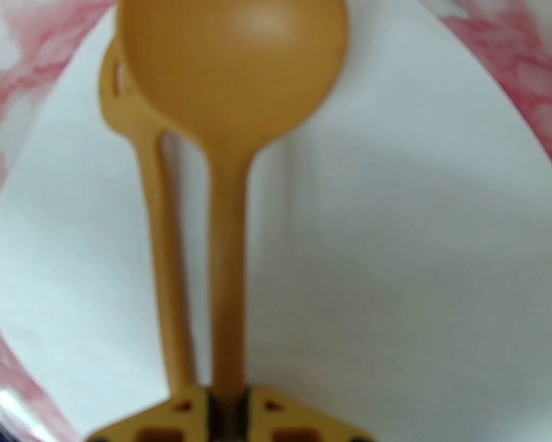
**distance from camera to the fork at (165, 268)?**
The fork at (165, 268) has a depth from the camera of 9.3 cm.

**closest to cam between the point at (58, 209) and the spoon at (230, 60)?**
Between the point at (58, 209) and the spoon at (230, 60), the lens is nearest to the spoon at (230, 60).

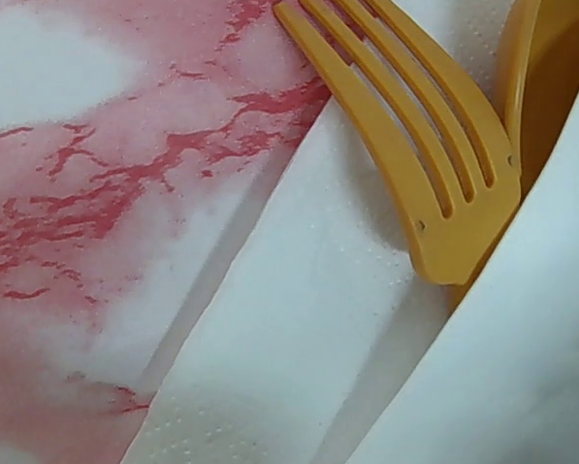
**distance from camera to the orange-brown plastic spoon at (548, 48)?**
The orange-brown plastic spoon at (548, 48) has a depth from the camera of 9.9 cm.

